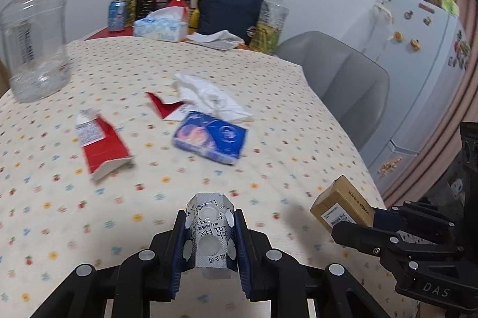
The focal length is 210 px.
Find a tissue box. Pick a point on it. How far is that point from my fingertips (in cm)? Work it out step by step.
Where the fingertips would meet: at (208, 218), depth: about 13.1 cm
Tissue box: at (215, 140), depth: about 22.1 cm
Forward = object depth - fingertip depth = 22.1 - 13.1 = 9.0 cm
Right of the fingertips: about 0.8 cm
Down from the fingertips: about -6.0 cm
Straight-line distance = sqrt(forward^2 + right^2 + down^2) = sqrt(9.0^2 + 0.8^2 + (-6.0)^2) = 10.8 cm
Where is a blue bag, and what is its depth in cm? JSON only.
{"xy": [228, 10], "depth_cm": 55.0}
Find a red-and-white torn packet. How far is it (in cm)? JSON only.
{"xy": [105, 152], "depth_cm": 20.1}
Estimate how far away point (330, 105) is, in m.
0.65
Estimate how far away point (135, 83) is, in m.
0.31
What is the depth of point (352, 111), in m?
0.57
